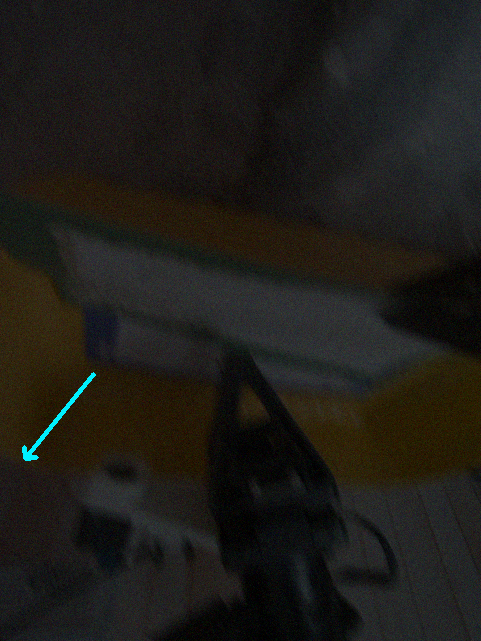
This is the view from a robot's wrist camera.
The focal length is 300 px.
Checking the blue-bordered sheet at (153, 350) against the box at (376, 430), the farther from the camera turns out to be the box.
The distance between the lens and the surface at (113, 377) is 260 mm.
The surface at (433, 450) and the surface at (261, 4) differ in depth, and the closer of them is the surface at (261, 4).
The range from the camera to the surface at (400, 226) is 157 mm.
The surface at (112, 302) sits 191 mm from the camera.
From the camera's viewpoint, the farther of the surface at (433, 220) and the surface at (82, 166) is the surface at (433, 220).
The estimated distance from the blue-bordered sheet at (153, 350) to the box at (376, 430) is 235 mm.
